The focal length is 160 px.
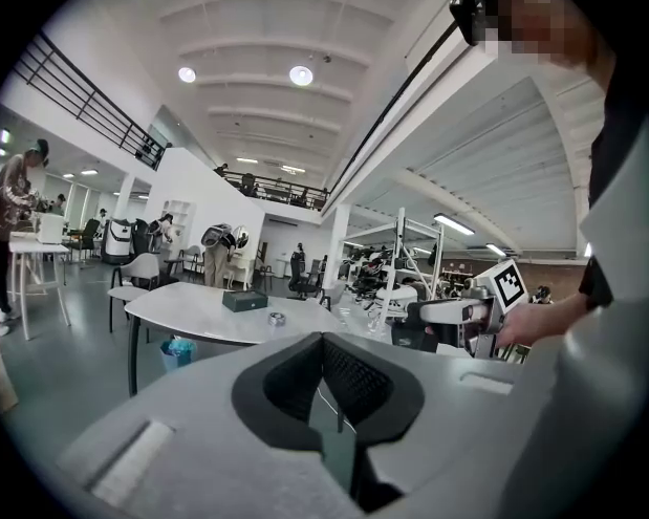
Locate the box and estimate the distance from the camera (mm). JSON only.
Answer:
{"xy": [244, 300], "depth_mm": 870}

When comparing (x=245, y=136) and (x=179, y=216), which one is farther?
(x=245, y=136)

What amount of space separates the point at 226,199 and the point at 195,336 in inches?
180.21

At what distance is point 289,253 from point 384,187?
170.08 inches

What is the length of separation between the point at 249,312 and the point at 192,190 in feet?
16.387

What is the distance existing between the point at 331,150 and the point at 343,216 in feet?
17.808

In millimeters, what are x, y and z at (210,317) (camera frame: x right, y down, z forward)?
(-573, 294, 667)

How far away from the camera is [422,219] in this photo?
3959mm

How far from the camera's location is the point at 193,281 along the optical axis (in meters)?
3.269

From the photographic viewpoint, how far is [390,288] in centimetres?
142.8

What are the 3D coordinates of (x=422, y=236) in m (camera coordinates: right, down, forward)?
(1.156, -0.270, 1.694)

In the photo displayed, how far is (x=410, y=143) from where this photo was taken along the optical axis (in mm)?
1287

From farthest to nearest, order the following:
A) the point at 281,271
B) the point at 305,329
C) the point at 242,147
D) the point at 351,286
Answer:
the point at 242,147 > the point at 281,271 > the point at 351,286 > the point at 305,329

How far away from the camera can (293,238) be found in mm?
6139

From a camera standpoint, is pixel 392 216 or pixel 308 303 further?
pixel 392 216

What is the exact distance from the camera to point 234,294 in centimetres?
89.0

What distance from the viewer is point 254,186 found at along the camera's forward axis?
19.488ft

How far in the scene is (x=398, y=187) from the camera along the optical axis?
2713mm

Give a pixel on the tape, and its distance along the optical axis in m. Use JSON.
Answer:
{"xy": [278, 318], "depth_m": 0.808}
